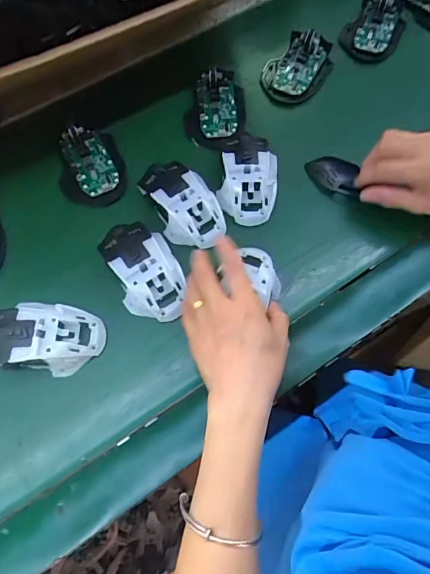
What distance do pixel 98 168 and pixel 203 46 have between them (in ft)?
1.21

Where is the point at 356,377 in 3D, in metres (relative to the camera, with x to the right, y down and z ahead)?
(0.126, 0.081, 0.365)

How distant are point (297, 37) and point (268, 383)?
0.49 m

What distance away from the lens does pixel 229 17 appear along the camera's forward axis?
0.62m

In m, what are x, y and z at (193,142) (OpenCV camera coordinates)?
(-0.026, -0.176, 0.496)

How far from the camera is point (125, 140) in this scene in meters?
0.50

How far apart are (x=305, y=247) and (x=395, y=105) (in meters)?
0.29

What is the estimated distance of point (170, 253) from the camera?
0.42 m

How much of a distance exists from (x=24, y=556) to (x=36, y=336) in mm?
180

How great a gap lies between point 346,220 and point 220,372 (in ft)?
0.78

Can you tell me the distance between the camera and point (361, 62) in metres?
0.54

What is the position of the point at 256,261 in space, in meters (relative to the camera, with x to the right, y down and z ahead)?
(0.043, -0.027, 0.428)

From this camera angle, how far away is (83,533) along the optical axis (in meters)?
0.34

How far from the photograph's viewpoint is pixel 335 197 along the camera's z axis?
0.46 meters

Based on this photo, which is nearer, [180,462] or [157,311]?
[180,462]

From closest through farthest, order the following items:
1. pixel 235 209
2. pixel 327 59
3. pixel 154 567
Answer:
pixel 235 209 → pixel 327 59 → pixel 154 567

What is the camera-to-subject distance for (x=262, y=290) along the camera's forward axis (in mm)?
388

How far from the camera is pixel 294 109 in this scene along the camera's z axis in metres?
0.53

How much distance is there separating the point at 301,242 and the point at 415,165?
5.24 inches

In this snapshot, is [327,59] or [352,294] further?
[327,59]

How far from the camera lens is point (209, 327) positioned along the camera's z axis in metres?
0.35

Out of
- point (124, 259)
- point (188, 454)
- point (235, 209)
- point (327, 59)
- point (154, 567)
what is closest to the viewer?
point (188, 454)
